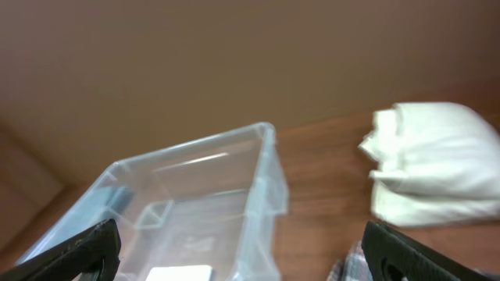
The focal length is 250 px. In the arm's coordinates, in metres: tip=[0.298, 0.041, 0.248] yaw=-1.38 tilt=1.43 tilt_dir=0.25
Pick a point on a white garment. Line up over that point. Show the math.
White garment: at (431, 144)
Where the gripper would land: below the picture
Gap right in the picture ≈ 0.178 m
Gap up in the picture ≈ 0.216 m
Picture right, in the arm's axes = (cos(yaw), sin(yaw)) = (cos(-1.38), sin(-1.38)) = (0.190, -0.982)
Picture up, in the arm's axes = (-sin(yaw), cos(yaw)) = (0.982, 0.190)
Move = gap right × picture right + gap up × picture up = 0.178 × (0.190, -0.982) + 0.216 × (0.982, 0.190) = (0.246, -0.134) m
New position = tip + move = (0.298, 0.041) + (0.246, -0.134) = (0.544, -0.093) m
Length of the move = √(0.246² + (-0.134)²) = 0.280 m
Lined up before moving (within 0.02 m)? 0.280 ≥ 0.02, so no
